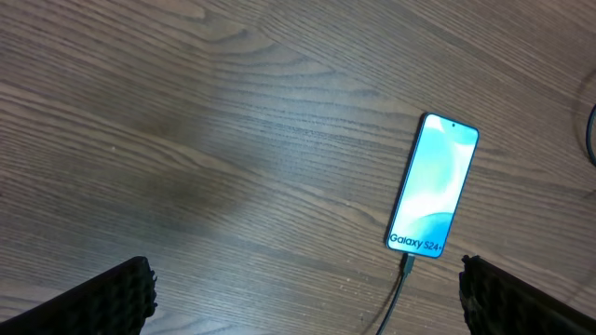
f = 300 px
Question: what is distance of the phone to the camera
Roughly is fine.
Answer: Roughly 34 cm from the viewpoint.

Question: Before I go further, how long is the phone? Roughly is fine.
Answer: 15 cm end to end.

